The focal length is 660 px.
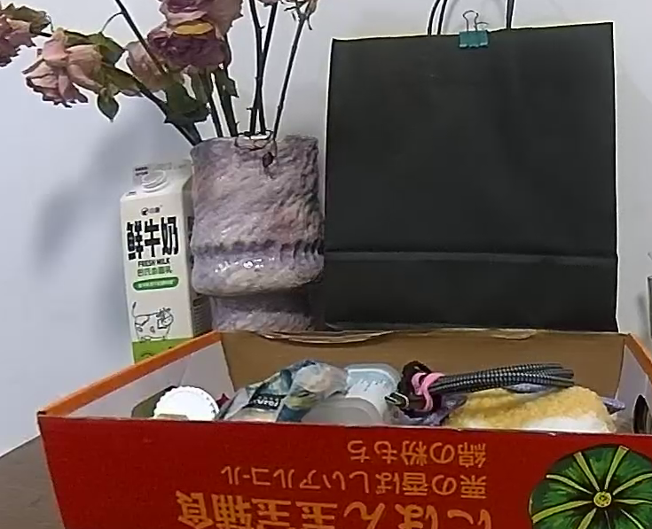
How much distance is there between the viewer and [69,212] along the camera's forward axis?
2.743 feet

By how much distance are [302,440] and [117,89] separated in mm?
455

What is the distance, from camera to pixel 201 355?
505mm

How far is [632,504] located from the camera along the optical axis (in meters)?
0.236

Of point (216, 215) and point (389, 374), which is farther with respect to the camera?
point (216, 215)

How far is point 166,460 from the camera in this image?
11.85 inches

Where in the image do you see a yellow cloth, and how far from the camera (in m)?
(532,412), 0.325 m

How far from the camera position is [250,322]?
621mm

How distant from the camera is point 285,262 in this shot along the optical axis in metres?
0.608

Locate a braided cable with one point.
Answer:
[492, 377]

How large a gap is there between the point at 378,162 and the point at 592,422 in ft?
1.072

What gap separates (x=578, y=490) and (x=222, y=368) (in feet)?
1.115

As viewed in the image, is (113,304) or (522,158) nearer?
(522,158)

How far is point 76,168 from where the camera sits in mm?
827

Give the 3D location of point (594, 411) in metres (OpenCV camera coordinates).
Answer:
(0.140, 0.074, 0.319)

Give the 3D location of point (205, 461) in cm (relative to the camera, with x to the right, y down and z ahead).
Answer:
(-5.8, 8.8, 29.4)

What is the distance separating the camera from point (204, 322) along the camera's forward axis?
0.682 meters

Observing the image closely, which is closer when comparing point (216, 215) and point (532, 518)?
point (532, 518)

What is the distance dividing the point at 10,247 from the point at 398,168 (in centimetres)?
60.4
